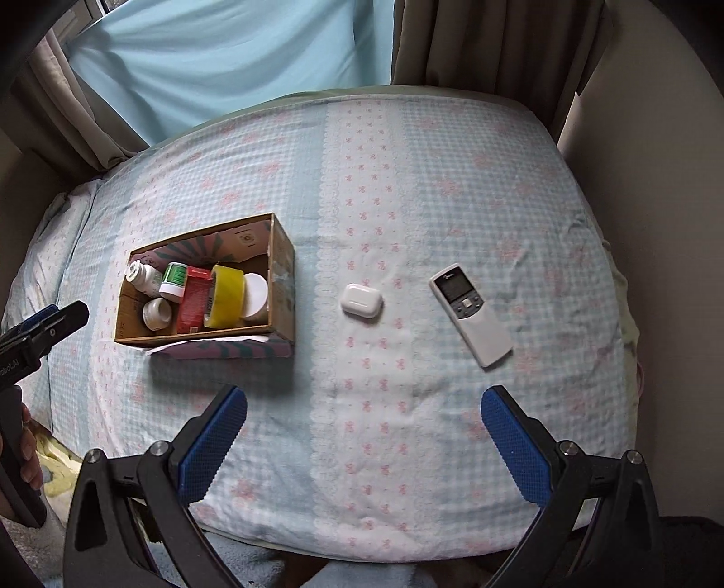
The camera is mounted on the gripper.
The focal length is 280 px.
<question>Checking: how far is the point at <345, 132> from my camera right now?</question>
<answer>Approximately 20.6in</answer>
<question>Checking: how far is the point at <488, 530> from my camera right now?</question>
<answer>Approximately 10.7in</answer>
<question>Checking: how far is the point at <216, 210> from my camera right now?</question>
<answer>Approximately 19.4in</answer>
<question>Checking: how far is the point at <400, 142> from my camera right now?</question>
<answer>Approximately 19.7in</answer>
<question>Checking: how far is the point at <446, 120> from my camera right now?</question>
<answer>Approximately 20.4in</answer>
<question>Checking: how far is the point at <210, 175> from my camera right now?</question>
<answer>Approximately 20.9in</answer>
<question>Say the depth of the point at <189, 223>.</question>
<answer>Approximately 19.3in</answer>
